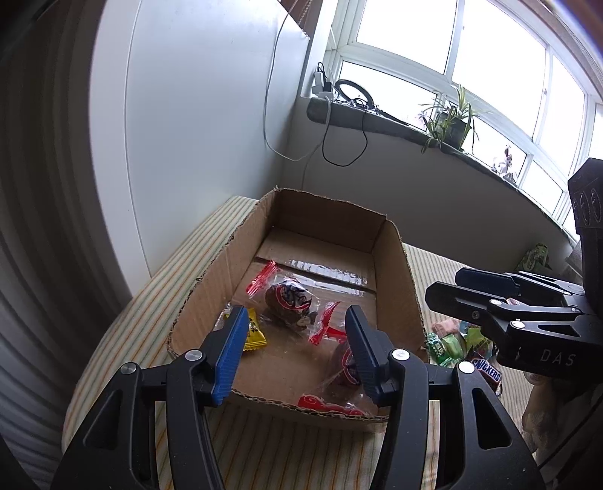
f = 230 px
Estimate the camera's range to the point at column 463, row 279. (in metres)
0.158 m
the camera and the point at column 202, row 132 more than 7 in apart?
yes
